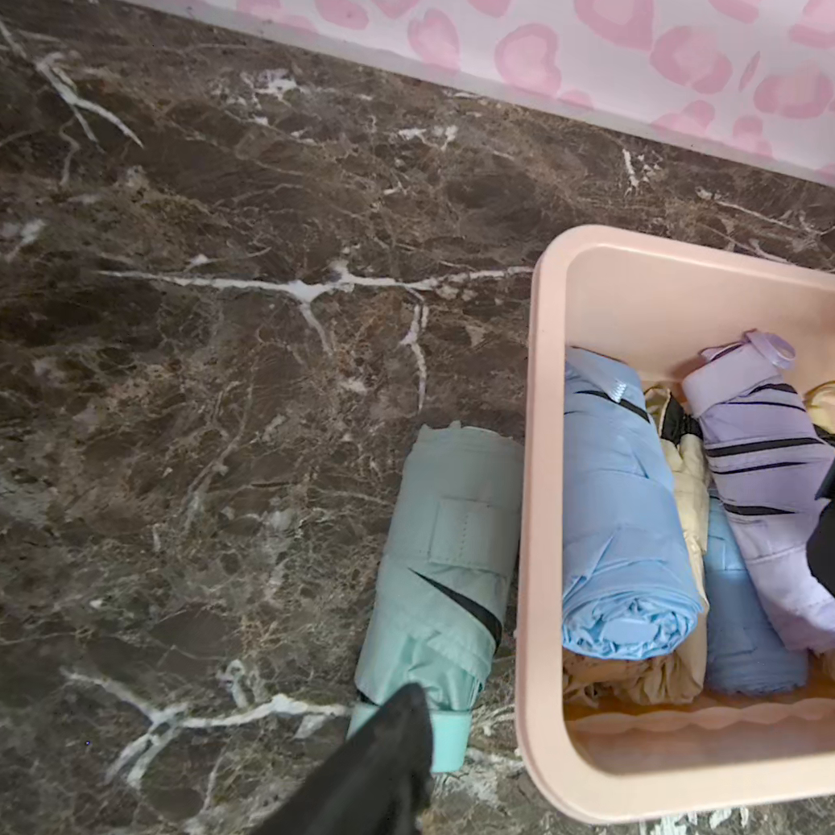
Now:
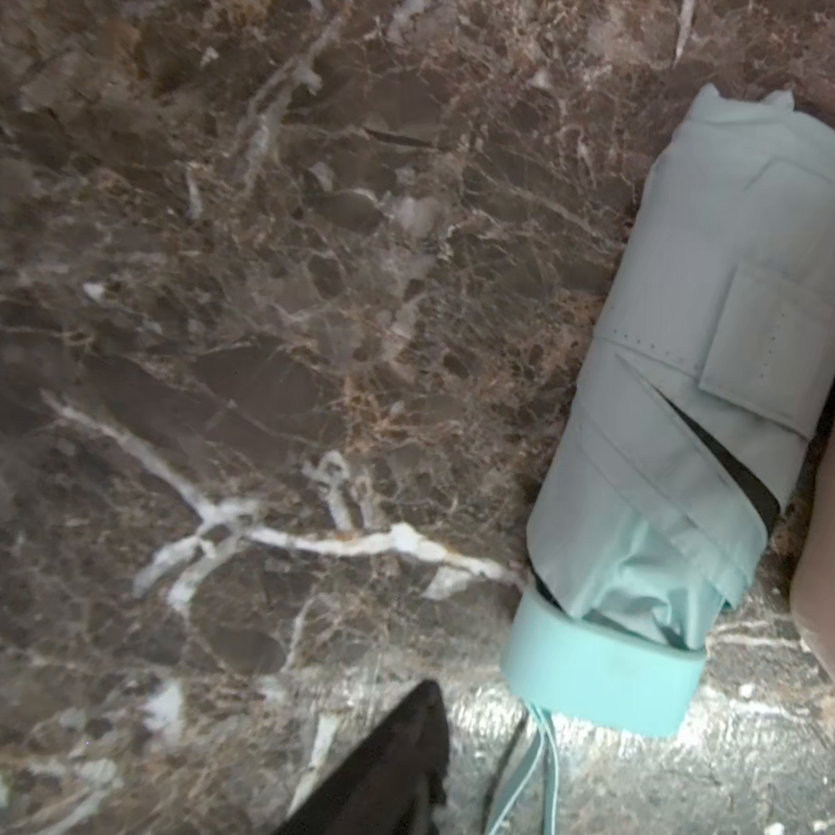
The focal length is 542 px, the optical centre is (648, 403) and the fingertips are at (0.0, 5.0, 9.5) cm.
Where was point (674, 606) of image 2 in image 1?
[442, 688]
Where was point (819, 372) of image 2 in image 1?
[496, 540]
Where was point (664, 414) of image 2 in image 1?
[417, 580]
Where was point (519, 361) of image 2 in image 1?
[346, 581]
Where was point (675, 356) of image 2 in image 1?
[418, 550]
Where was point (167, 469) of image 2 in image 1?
[132, 696]
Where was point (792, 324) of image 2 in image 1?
[475, 520]
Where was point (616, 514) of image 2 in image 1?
[399, 641]
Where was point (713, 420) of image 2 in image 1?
[442, 577]
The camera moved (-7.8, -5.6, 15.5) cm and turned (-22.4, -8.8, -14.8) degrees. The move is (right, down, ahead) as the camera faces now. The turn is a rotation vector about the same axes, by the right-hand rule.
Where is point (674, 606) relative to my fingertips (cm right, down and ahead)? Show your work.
In image 1: (442, 688)
Lens distortion: small, but non-square pixels can throw off triangulation
Depth by eye ≈ 13.8 cm
Right of the camera ≈ 0.7 cm
Down from the camera ≈ 4.9 cm
Offset = (right, down, depth) - fingertips = (0.7, 4.9, 13.8) - (0.0, 5.0, 9.5) = (0.7, -0.1, 4.3) cm
If I closed now, would that point be between the fingertips? no
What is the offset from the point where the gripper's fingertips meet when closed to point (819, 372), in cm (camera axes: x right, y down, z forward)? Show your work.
In image 1: (496, 540)
Lens distortion: small
Without the rotation = (496, 540) rotated by (22.4, 8.8, 14.8) degrees = (582, 295)
Parallax in x = 582 - 819 = -237 px
Pixels from centre = 582 - 648 = -66 px
Depth = (focal length * move right - pixels from centre * move ahead) / parallax = (542 * (-7.8) - (-66) * 15.5) / (-237) = (-4227.6 - (-1023)) / (-237) = -3204.6 / (-237) = 13.5 cm
Right of the camera = (x - centre x) * depth / focal length = (819 - 648) * 13.5 / 542 = 4.3 cm
Down from the camera = (y - centre y) * depth / focal length = (372 - 403) * 13.5 / 542 = -0.8 cm
Offset = (right, down, depth) - fingertips = (4.3, -0.8, 13.5) - (0.0, 5.0, 9.5) = (4.3, -5.8, 4.0) cm
If I closed now, would that point be between the fingertips? no
